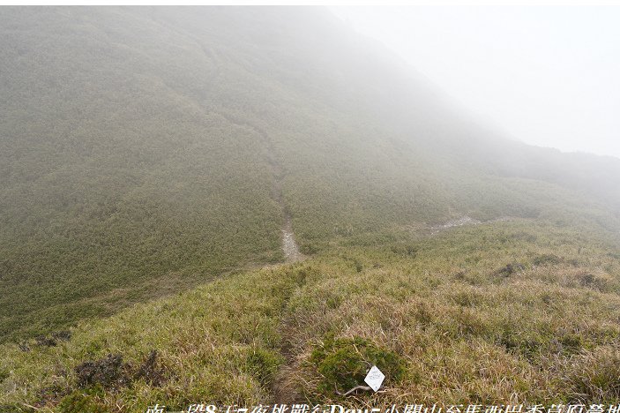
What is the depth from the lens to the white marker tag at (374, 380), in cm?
395.5
